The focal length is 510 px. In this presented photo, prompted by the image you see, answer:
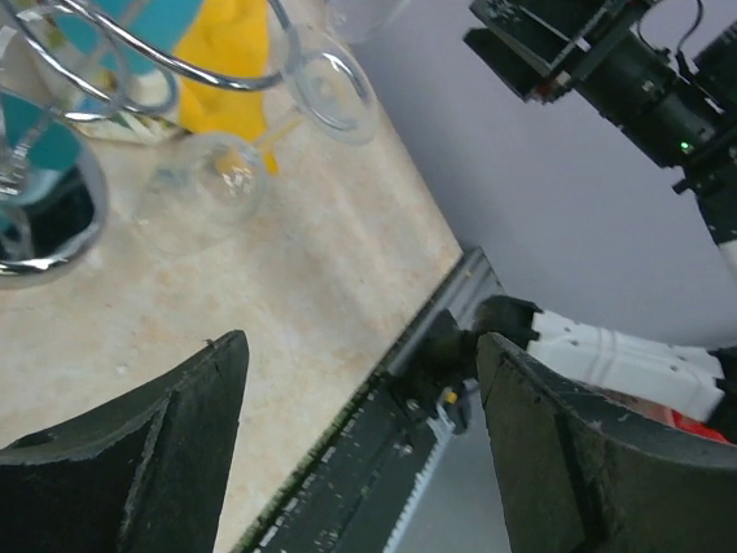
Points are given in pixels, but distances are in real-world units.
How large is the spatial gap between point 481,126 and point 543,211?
17.3 centimetres

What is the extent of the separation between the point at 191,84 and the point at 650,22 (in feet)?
1.940

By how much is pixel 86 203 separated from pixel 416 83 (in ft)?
1.997

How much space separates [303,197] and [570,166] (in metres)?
0.440

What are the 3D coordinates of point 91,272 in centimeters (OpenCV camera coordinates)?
(-20.9, -0.3, 37.5)

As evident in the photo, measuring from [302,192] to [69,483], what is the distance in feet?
1.808

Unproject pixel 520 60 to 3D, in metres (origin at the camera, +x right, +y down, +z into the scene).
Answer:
(0.124, -0.177, 0.415)

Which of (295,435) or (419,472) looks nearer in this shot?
(295,435)

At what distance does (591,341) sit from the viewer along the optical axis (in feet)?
1.796

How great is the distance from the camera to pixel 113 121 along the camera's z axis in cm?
40.2

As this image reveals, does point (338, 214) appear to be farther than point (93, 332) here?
Yes

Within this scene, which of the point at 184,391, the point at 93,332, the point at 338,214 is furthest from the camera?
the point at 338,214

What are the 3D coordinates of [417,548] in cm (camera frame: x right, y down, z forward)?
(5.3, 29.3, 54.0)

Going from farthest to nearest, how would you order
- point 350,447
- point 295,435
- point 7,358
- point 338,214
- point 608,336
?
point 338,214
point 608,336
point 350,447
point 295,435
point 7,358

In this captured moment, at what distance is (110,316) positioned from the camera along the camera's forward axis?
0.376 meters

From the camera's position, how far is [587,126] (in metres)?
0.750

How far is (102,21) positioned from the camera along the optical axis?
0.170 meters

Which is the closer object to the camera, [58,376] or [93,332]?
[58,376]

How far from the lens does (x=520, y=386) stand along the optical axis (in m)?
0.107

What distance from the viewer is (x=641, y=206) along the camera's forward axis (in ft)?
2.500

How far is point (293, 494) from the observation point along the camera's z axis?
0.449m

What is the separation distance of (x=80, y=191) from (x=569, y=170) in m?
0.678

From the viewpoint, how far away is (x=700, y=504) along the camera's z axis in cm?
5.1
